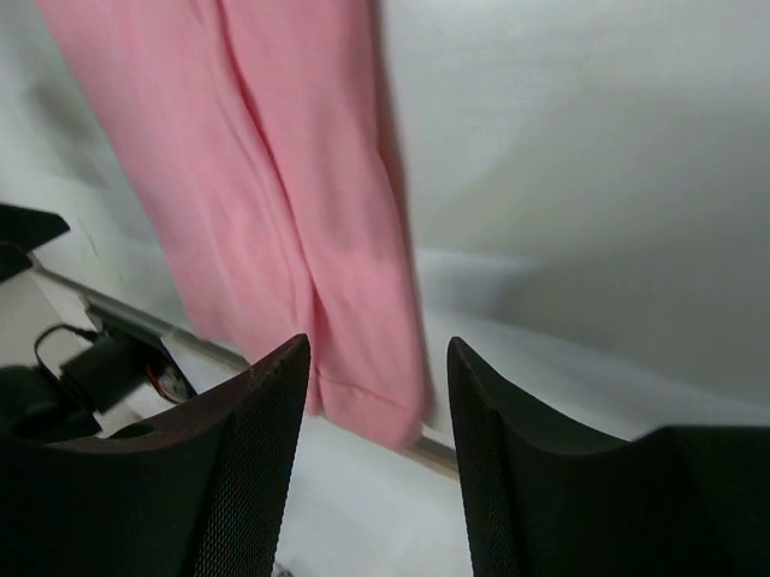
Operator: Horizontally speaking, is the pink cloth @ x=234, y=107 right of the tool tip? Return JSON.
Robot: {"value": false}
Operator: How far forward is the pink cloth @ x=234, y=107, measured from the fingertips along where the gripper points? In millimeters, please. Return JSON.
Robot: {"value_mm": 74}
